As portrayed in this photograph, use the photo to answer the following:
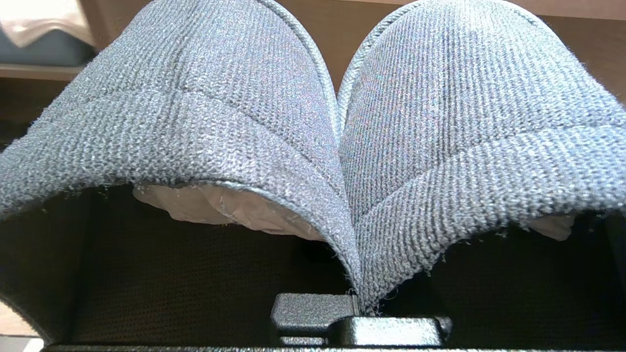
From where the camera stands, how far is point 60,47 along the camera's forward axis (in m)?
0.65

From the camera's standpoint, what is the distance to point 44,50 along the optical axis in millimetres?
646
